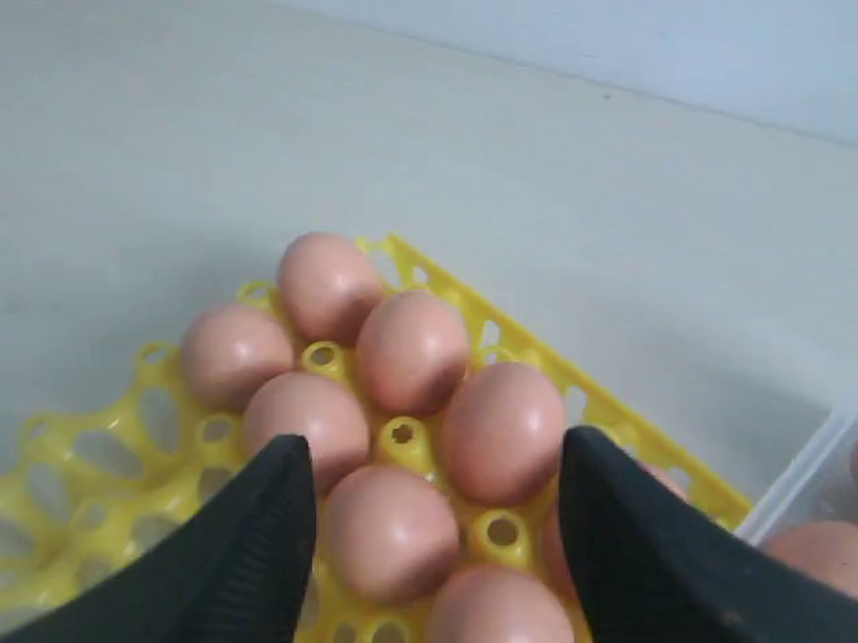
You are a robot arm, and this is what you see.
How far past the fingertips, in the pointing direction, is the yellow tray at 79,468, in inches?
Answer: 4.2 in
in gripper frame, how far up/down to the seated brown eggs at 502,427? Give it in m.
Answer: 0.039 m down
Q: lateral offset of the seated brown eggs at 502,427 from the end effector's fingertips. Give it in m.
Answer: 0.023 m right
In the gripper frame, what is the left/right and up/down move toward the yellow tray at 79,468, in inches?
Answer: 5.0 in left, then 2.8 in down
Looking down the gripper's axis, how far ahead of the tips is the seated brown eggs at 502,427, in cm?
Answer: 8.0 cm
